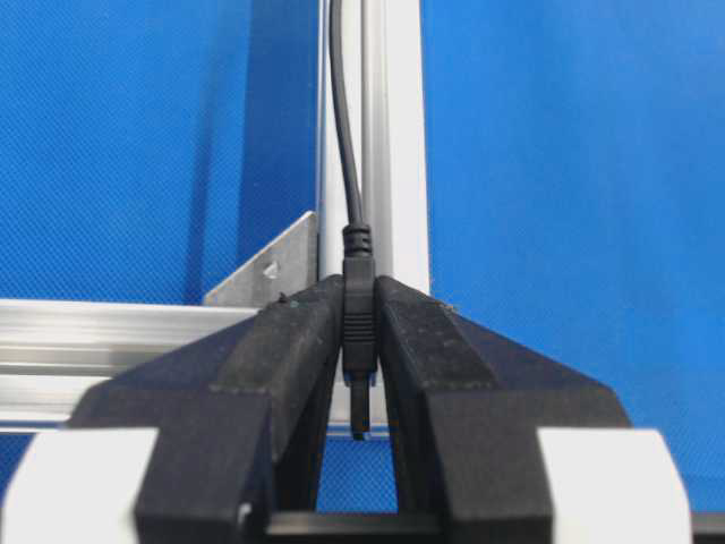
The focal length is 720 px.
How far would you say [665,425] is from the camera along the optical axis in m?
0.223

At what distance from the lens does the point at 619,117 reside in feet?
0.860

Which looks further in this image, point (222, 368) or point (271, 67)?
point (271, 67)

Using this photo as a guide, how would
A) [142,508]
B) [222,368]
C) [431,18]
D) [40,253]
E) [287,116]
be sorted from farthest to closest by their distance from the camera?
[431,18] → [287,116] → [40,253] → [222,368] → [142,508]

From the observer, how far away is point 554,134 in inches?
10.04

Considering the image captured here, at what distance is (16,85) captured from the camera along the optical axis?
22.8 cm

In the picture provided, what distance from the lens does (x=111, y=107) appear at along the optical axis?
0.757 feet

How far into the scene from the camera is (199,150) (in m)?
0.230

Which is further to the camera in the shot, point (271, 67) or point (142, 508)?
point (271, 67)

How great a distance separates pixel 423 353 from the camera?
0.304 ft

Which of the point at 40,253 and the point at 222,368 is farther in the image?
the point at 40,253

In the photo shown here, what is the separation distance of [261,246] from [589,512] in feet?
0.560

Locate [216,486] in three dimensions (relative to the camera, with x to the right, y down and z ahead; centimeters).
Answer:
(-1.2, 1.9, 6.3)

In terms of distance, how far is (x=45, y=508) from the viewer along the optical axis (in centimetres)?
6.2

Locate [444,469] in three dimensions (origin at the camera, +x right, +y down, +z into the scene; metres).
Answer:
(0.009, 0.018, 0.065)

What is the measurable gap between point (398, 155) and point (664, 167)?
112 mm

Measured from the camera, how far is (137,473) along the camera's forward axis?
6.4cm

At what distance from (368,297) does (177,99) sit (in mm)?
119

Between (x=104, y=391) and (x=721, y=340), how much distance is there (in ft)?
0.721

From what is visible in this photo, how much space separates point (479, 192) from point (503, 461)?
0.184 meters

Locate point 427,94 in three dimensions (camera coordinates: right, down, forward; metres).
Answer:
(0.027, -0.060, 0.252)

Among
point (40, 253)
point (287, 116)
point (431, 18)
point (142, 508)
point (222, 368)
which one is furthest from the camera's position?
point (431, 18)
